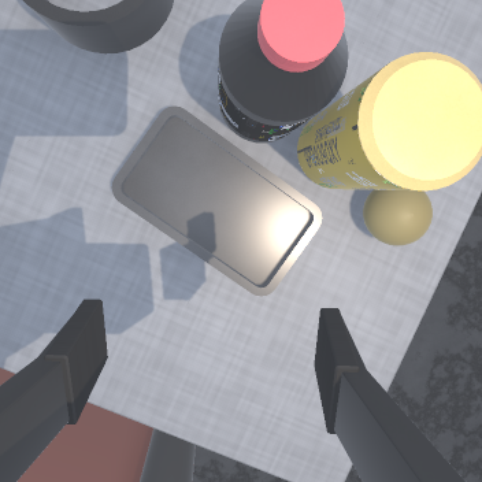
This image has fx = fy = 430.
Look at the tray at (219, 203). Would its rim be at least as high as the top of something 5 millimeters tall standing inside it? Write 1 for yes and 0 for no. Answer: 1
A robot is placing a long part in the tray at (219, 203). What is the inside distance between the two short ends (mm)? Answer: Approx. 116 millimeters
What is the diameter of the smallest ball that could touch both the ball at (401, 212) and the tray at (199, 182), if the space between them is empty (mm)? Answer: Approx. 27 millimeters
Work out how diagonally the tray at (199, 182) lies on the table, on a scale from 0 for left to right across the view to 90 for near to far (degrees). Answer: Approx. 35 deg
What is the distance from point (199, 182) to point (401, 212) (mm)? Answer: Approx. 129 millimeters
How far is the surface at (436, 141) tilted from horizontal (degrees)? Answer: Approx. 0 deg
